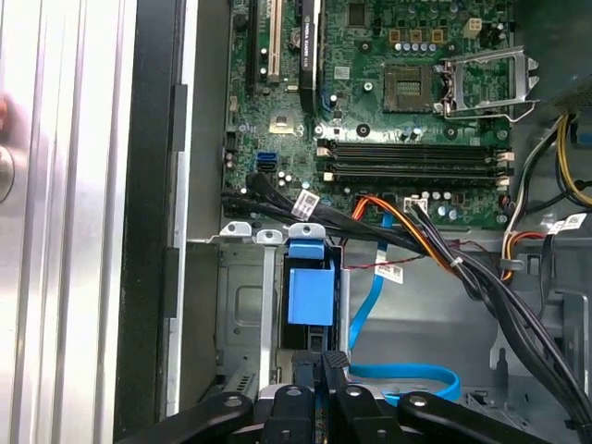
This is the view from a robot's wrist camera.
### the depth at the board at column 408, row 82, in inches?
About 12.5 in

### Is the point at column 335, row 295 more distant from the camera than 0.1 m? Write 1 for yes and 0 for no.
1

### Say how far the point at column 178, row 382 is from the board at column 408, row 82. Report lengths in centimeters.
About 29.0 cm

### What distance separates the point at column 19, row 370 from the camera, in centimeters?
About 34.2 cm

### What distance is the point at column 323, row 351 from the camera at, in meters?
About 0.159 m

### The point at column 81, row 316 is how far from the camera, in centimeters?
About 34.2 cm

